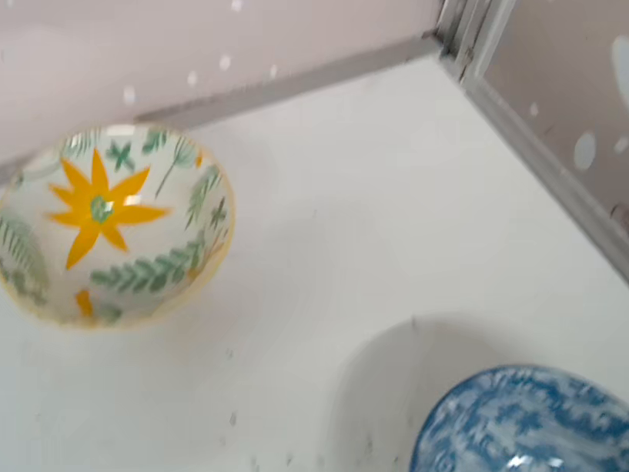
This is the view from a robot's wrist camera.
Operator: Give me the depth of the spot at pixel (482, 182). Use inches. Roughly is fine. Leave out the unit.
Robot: 15
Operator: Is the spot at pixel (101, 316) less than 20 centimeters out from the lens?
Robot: No.
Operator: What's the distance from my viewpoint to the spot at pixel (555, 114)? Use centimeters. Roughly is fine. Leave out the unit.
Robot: 45
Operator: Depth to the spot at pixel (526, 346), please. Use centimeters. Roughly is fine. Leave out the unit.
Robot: 31
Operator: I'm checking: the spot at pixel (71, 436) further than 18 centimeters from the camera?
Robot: Yes.
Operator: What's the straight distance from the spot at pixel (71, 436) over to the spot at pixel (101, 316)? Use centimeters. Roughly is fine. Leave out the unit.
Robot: 6
